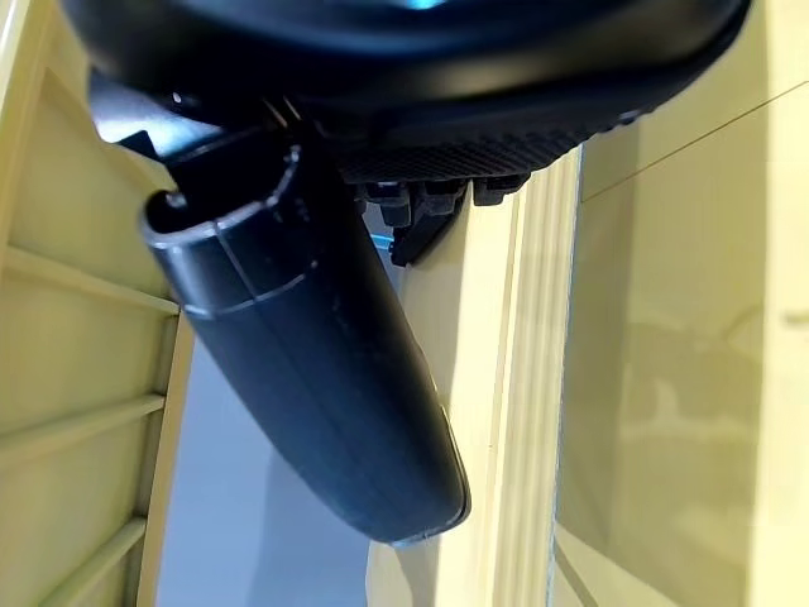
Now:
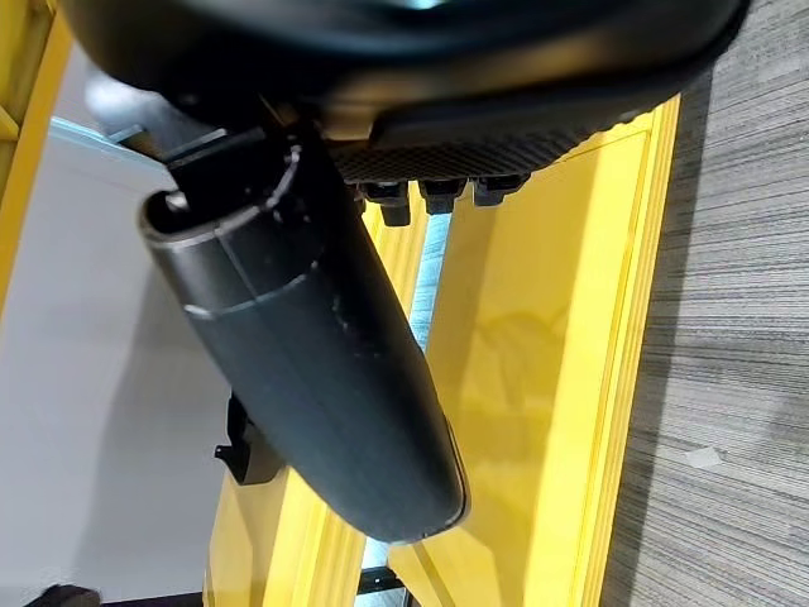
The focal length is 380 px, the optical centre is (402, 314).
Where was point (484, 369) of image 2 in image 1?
[645, 386]
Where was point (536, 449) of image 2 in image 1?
[739, 483]
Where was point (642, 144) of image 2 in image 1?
out of view
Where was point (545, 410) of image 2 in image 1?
[745, 432]
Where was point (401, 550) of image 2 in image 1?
[563, 602]
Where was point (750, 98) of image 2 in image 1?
out of view
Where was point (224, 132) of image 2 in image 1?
on the gripper
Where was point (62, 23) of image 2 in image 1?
hidden
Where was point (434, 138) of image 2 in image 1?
on the gripper
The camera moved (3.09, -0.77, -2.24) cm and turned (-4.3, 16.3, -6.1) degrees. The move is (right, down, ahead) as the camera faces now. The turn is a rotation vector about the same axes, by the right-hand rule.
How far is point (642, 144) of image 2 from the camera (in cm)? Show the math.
Match in image 1: out of view, so can't triangulate
Depth by eye ≈ 51.5 cm
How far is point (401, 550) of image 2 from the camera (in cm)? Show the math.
Match in image 1: (563, 602)
Lens distortion: small
Without the rotation = (563, 602) rotated by (4.3, -16.3, 6.1) degrees = (416, 552)
Shift in x = 416 - 401 = 15 px
Pixels from centre = 416 - 402 = 14 px
Depth = (focal length · move right - pixels from centre · move ahead) / shift = (380 · 3.09 - 14 · (-2.24)) / 15 = (1174.2 - (-31.36)) / 15 = 1205.56 / 15 = 80.4 cm
